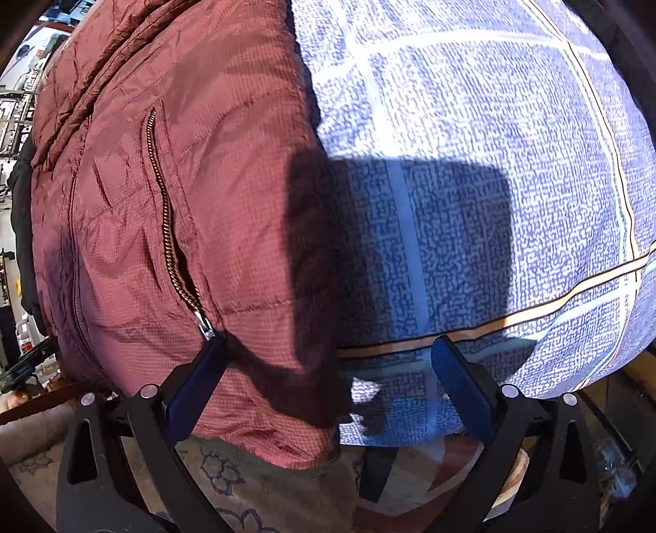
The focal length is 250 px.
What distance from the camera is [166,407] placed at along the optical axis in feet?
0.195

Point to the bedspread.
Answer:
(471, 163)
